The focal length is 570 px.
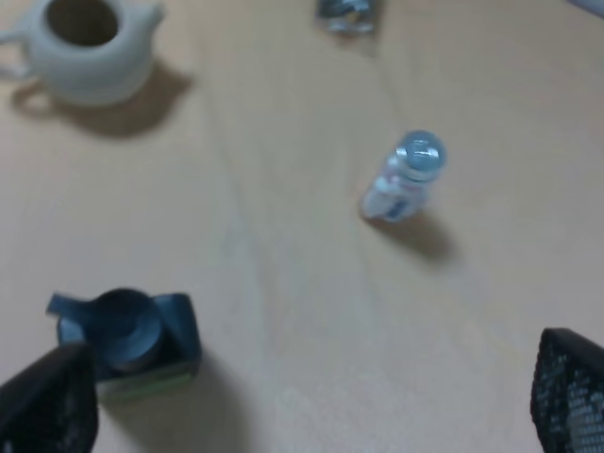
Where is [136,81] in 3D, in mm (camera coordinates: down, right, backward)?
(-102, -117, -404)

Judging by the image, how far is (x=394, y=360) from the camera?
392 mm

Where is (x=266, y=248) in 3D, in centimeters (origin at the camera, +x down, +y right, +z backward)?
(1.5, -2.6, -40.3)

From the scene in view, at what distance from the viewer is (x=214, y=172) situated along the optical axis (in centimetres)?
41.6

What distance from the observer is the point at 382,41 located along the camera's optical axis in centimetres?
48.8

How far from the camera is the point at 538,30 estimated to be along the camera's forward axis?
0.526 meters

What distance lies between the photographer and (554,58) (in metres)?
0.518

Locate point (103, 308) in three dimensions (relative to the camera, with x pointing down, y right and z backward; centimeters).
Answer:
(3.3, -8.2, -23.7)

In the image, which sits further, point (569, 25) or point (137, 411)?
point (569, 25)

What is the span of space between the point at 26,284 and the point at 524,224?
358 mm

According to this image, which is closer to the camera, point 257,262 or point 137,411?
point 137,411

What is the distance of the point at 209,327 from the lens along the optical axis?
377 mm

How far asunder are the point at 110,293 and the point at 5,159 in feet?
0.681

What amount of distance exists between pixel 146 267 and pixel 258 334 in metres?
0.086

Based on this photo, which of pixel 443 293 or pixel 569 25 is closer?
pixel 443 293

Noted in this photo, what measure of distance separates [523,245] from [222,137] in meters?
0.243

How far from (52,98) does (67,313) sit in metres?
0.235

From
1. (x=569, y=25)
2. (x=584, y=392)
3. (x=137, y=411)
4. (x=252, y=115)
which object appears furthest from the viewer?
(x=569, y=25)

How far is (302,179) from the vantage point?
42.7cm

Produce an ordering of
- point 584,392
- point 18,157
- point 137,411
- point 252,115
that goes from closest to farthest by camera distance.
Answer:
point 584,392 → point 137,411 → point 18,157 → point 252,115

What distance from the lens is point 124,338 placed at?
9.29 inches

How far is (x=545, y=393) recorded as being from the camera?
10.6 cm

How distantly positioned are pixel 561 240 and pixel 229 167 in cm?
26.2
